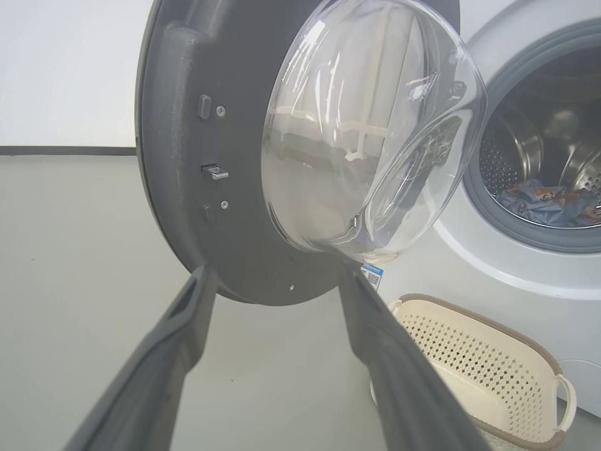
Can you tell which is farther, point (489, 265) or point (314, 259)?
point (489, 265)

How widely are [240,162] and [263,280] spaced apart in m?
0.13

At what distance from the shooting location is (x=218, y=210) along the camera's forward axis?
239mm

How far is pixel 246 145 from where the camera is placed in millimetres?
234

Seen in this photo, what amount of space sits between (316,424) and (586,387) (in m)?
0.47

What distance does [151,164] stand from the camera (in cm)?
21.0

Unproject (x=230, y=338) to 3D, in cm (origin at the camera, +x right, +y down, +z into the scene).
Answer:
(-15.2, 24.4, 66.3)

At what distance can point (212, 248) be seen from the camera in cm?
24.9

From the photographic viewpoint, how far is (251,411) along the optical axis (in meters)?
0.54

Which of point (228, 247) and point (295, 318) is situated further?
point (295, 318)

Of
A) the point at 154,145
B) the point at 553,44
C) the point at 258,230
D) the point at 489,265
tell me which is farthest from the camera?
the point at 489,265

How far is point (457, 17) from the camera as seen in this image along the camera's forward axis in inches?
13.91

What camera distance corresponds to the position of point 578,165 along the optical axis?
646mm

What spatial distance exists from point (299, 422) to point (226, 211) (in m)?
0.45

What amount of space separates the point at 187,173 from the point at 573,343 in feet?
2.17

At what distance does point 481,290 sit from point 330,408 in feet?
1.14

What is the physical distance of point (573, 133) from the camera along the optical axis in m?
0.64

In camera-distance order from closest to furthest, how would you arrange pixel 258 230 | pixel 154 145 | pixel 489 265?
1. pixel 154 145
2. pixel 258 230
3. pixel 489 265

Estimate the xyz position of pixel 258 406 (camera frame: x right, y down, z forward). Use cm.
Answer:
(-7.5, 32.3, 54.9)

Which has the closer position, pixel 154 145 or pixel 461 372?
pixel 154 145

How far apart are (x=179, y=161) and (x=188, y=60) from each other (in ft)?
0.21

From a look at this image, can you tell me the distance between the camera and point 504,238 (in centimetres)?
53.1

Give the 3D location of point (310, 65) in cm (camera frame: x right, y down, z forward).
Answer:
(0.8, -12.7, 24.0)
